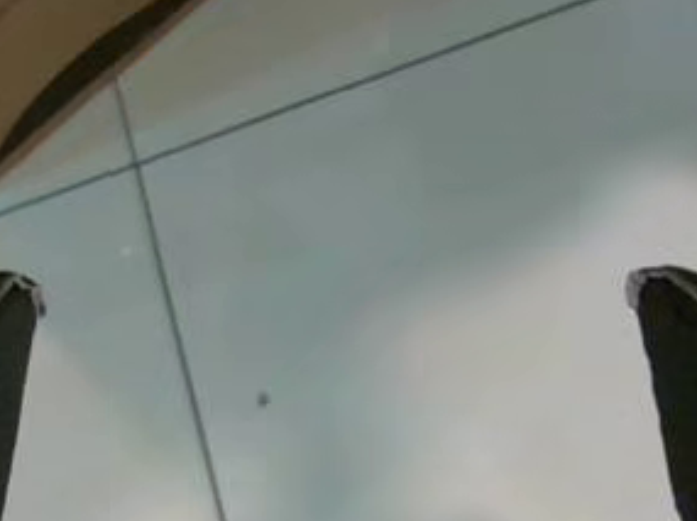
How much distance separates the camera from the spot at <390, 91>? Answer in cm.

The camera is separated from the spot at <390, 91> by 65.8 cm.

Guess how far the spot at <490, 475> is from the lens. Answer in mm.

The estimated depth of the spot at <490, 475> from the camera is 585 mm.

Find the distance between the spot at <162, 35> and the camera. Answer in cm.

The distance between the lens and the spot at <162, 35> is 68.3 cm.

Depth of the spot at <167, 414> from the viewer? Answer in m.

Seen from the camera, the spot at <167, 414> lies at a depth of 0.644 m.

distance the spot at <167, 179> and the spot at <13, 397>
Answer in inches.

The straight-line distance between the spot at <167, 179> and the spot at <13, 397> is 23.5 in.

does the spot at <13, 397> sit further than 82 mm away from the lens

Yep

